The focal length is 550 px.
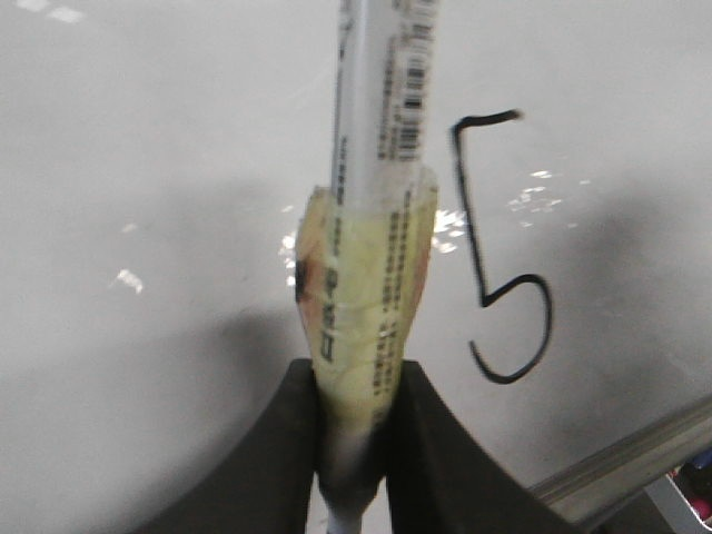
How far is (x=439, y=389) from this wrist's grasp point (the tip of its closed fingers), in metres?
0.07

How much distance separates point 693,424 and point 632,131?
0.13 meters

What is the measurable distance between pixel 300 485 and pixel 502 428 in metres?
0.13

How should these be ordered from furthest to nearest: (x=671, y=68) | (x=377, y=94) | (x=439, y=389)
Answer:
(x=671, y=68) → (x=439, y=389) → (x=377, y=94)

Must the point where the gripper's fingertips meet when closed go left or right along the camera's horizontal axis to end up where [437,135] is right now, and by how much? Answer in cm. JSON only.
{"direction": "right", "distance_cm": 2.6}

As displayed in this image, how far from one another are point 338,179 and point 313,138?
71 mm

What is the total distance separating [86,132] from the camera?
0.425 ft

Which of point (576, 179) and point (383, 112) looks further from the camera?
point (576, 179)

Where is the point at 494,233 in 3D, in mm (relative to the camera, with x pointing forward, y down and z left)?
(188, -4, -47)

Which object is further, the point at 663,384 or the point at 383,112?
the point at 663,384

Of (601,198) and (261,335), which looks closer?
(261,335)

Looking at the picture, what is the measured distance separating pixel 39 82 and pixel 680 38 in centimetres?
23.6

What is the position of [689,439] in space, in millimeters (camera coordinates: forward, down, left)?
(234, 82, -140)

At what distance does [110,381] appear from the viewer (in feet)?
0.44

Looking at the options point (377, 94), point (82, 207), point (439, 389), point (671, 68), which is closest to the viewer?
point (377, 94)

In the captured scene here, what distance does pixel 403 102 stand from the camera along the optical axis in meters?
0.08

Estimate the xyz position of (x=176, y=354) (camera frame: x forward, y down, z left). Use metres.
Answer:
(0.140, 0.028, 0.046)

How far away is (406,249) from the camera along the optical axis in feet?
0.31

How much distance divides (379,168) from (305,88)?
3.09 inches

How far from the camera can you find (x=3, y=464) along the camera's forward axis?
0.414 ft

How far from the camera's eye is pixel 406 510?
0.09 m

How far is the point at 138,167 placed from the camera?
5.32 inches

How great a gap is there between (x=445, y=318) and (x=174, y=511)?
12.6 centimetres

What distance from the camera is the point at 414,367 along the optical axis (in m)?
0.11

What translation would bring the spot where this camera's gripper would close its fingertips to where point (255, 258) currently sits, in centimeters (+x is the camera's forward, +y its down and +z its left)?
(3.3, -2.9, 2.7)

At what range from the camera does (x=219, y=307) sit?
144mm

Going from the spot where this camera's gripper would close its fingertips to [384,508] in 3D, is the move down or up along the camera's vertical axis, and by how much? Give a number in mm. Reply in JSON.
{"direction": "down", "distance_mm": 43}
